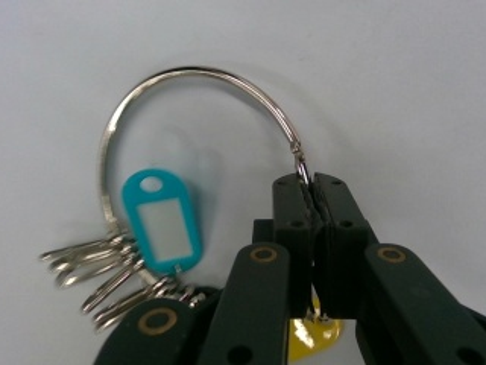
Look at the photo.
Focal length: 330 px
Q: Before I do anything, I need to know how wide the blue tag at (155, 192) is.
A: 25 mm
Q: Guess the length of the blue tag at (155, 192).
A: 42 mm
Q: Depth to the yellow tag at (313, 336), please.
A: 104 mm
